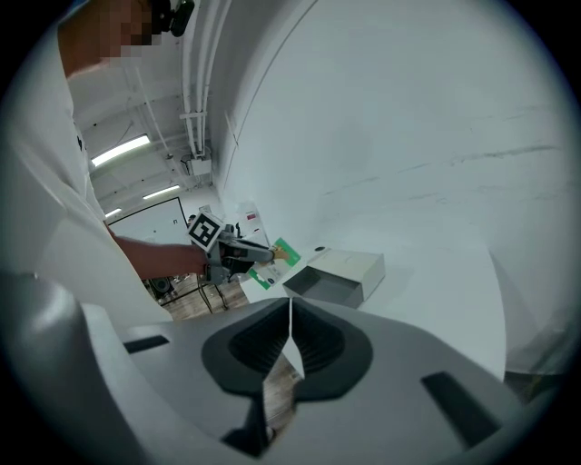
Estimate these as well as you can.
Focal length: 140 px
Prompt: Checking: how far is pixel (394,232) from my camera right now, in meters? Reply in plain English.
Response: Measured from the camera, pixel (394,232) is 0.48 m away.

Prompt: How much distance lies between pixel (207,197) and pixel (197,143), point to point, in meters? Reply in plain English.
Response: Pixel (207,197) and pixel (197,143) are 2.73 m apart.

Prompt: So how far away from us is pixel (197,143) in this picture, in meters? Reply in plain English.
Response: Measured from the camera, pixel (197,143) is 1.84 m away.

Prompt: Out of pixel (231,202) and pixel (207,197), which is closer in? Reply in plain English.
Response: Of pixel (207,197) and pixel (231,202), the one nearer the lens is pixel (231,202).

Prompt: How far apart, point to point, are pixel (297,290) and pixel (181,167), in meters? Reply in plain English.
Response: The vector from pixel (297,290) to pixel (181,167) has a length of 3.71 m.

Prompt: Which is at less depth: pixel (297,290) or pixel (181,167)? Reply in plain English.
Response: Of pixel (297,290) and pixel (181,167), the one in front from the camera's view is pixel (297,290).

